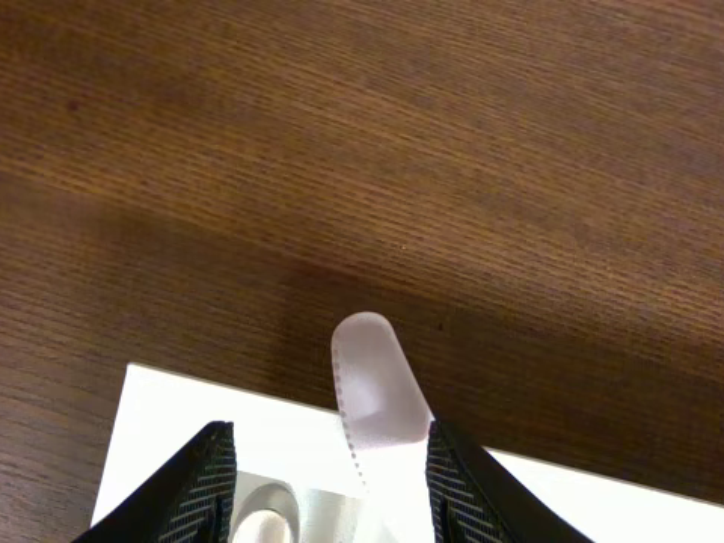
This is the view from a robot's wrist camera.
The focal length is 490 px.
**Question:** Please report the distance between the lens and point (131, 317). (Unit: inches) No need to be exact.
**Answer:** 7 in.

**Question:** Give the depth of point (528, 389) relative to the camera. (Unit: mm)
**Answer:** 181 mm.

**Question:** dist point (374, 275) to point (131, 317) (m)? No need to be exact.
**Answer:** 0.09 m.

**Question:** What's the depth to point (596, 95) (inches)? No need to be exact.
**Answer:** 7 in.

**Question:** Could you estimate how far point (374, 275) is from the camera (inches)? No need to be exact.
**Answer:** 7 in.

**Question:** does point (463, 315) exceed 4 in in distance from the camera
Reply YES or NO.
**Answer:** YES.

